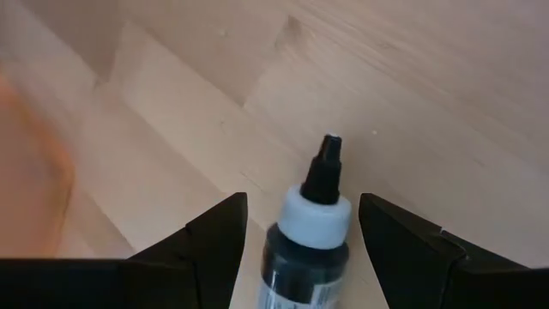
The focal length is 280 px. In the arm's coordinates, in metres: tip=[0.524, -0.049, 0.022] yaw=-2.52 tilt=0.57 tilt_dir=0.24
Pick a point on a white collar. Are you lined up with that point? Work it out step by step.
White collar: pixel (310, 227)
Where the gripper would land: (302, 205)
Gap right in the picture ≈ 0.005 m
Gap up in the picture ≈ -0.006 m
Picture right, in the arm's axes = (cos(yaw), sin(yaw)) = (cos(-2.52), sin(-2.52)) = (-0.813, -0.582)
Picture up, in the arm's axes = (-sin(yaw), cos(yaw)) = (0.582, -0.813)
Move = gap right × picture right + gap up × picture up = 0.005 × (-0.813, -0.582) + (-0.006) × (0.582, -0.813) = (-0.008, 0.002) m
New position = tip + move = (0.524, -0.049) + (-0.008, 0.002) = (0.516, -0.047) m
Length of the move = √((-0.008)² + 0.002²) = 0.008 m
Lined up (within 0.02 m)? 0.008 < 0.02, so yes
